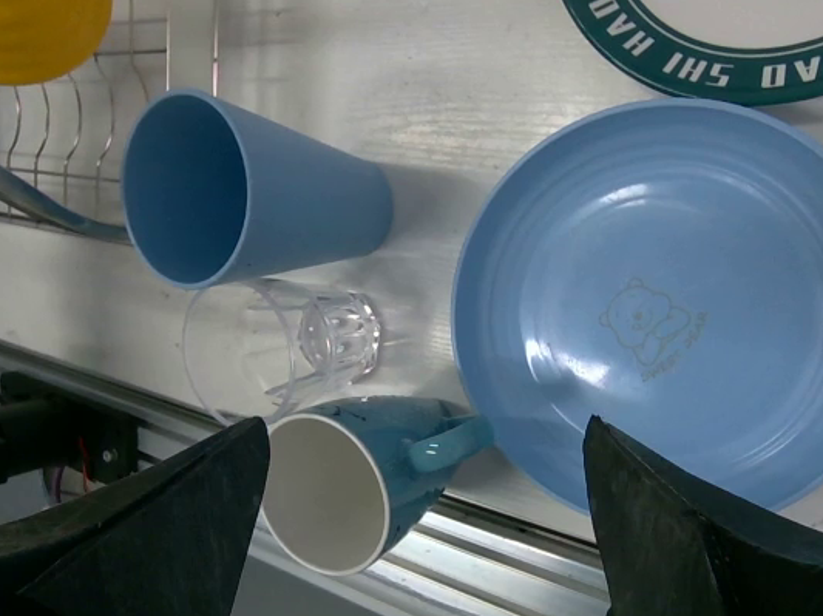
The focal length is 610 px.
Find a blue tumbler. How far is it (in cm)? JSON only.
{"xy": [235, 198], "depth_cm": 33.2}
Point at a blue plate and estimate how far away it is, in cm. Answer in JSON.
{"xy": [677, 275], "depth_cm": 29.1}
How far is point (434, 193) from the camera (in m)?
0.352
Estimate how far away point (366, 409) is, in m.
0.298
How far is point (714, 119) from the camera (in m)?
0.257
